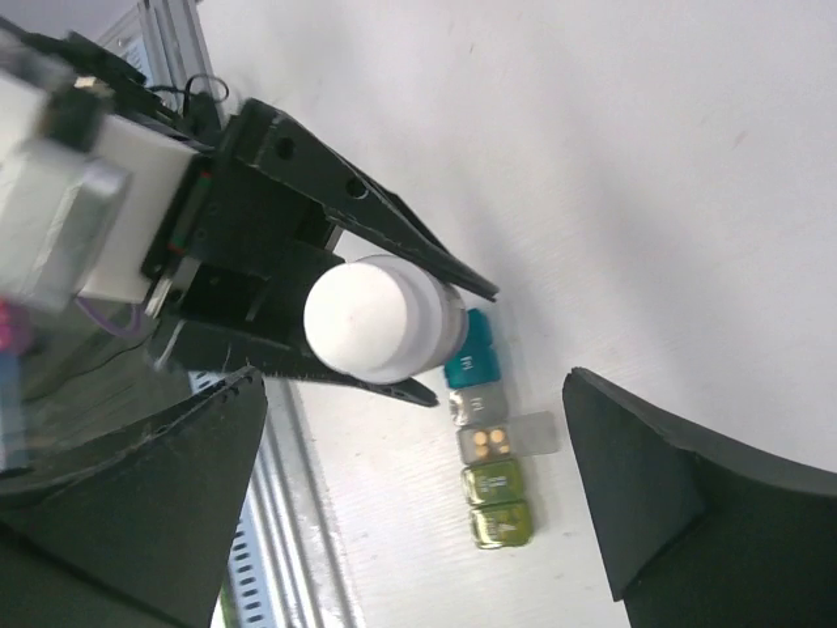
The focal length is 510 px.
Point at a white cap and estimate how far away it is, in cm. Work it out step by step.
Location: (382, 321)
Endpoints: (356, 375), (412, 264)
Size in the image = √((412 - 356)² + (375 - 264)²) = 124 px
True size ≈ 4.4 cm
Distance from the camera = focal length · true size / size in the image = 510 · 4.4 / 124 = 18.1 cm
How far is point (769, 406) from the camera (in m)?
0.326
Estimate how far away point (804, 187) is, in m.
0.337
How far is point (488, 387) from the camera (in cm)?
38.0
